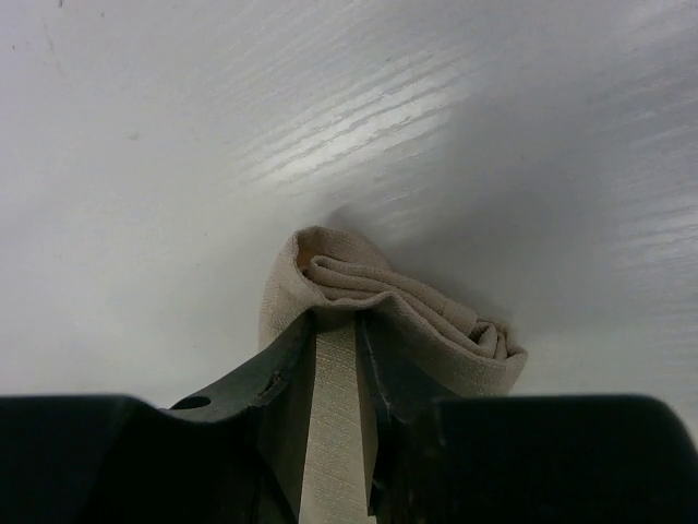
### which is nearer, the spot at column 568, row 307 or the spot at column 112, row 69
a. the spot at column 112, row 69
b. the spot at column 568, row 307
b

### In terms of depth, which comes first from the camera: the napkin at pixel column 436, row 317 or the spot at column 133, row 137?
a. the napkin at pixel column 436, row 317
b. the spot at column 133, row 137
a

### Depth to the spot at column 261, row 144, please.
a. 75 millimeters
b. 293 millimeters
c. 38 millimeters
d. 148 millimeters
d

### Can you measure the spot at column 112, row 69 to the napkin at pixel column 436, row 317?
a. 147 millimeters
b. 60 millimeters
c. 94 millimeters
a

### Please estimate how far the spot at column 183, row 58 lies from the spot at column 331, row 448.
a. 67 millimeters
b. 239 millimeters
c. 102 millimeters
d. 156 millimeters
d

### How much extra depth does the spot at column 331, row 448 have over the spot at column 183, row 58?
32 millimeters

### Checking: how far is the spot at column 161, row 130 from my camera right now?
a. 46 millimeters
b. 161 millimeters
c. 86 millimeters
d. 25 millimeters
b

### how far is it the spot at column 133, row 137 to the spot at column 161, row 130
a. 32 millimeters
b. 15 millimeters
b

